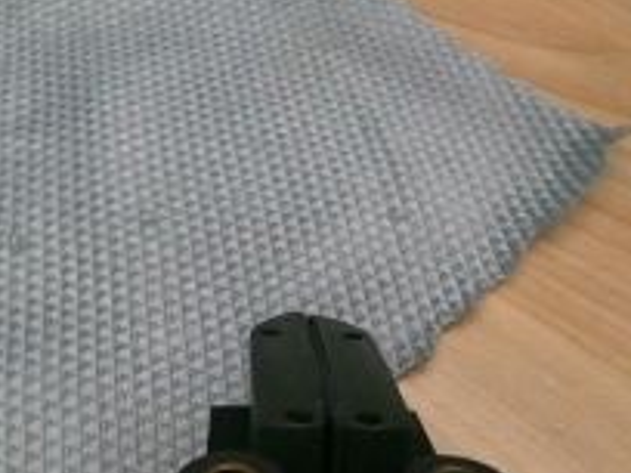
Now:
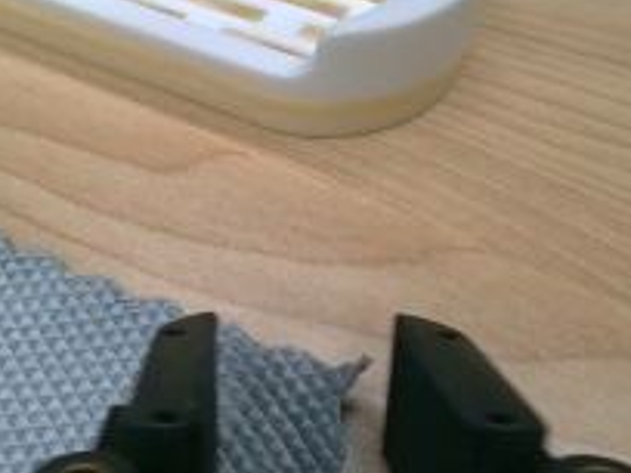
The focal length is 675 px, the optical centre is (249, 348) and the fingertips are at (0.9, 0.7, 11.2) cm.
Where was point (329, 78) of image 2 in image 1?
out of view
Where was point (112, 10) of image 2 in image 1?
out of view
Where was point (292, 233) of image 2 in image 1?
[497, 20]
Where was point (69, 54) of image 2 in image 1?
out of view
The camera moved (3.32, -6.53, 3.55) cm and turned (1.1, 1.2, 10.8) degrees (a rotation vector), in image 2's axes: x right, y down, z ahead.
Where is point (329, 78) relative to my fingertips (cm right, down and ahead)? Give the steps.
Match in image 1: out of view, so can't triangulate
Estimated depth: about 13.2 cm
Right of the camera = (x - centre x) * depth / focal length = (329 - 249) * 13.2 / 675 = 1.6 cm
Down from the camera = (y - centre y) * depth / focal length = (78 - 348) * 13.2 / 675 = -5.3 cm
From the fingertips = (right, down, depth) - fingertips = (1.6, -5.3, 13.2) - (0.9, 0.7, 11.2) = (0.7, -6.0, 2.0) cm
Between the fingers? no
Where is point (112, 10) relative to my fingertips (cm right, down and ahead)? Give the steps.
Match in image 1: out of view, so can't triangulate
Estimated depth: about 14.6 cm
Right of the camera = (x - centre x) * depth / focal length = (112 - 249) * 14.6 / 675 = -3.0 cm
Down from the camera = (y - centre y) * depth / focal length = (10 - 348) * 14.6 / 675 = -7.3 cm
From the fingertips = (right, down, depth) - fingertips = (-3.0, -7.3, 14.6) - (0.9, 0.7, 11.2) = (-3.9, -8.0, 3.4) cm
Between the fingers? no
